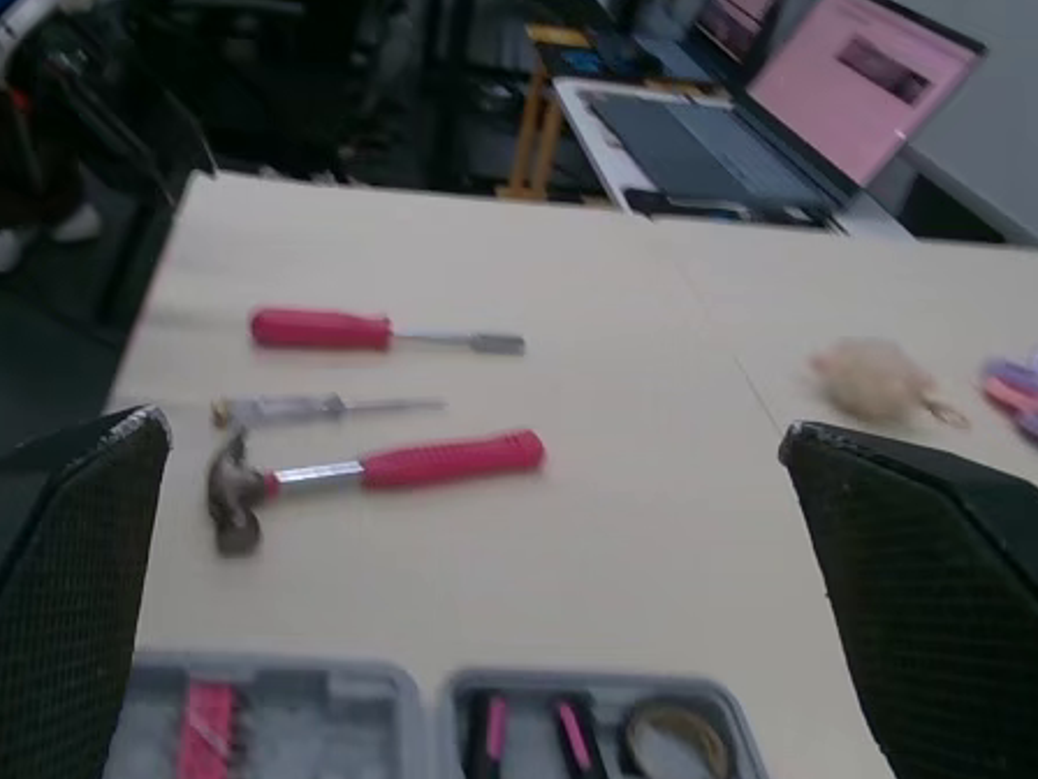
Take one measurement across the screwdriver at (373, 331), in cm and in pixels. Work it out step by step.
True size ≈ 17.3 cm
Edge pixels: (250, 326), (519, 337)
Size in pixels = √((519 − 250)² + (337 − 326)²) = 269 px
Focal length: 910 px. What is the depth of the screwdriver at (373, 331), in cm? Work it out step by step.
Distance from the camera = focal length × true size ÷ size in pixels = 910 × 17.3 ÷ 269 = 58.5 cm
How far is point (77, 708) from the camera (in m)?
0.07
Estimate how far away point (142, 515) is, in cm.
9.5
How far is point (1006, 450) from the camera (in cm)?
56.3
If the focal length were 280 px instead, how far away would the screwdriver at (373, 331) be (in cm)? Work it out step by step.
Distance from the camera = focal length × true size ÷ size in pixels = 280 × 17.3 ÷ 269 = 18.0 cm
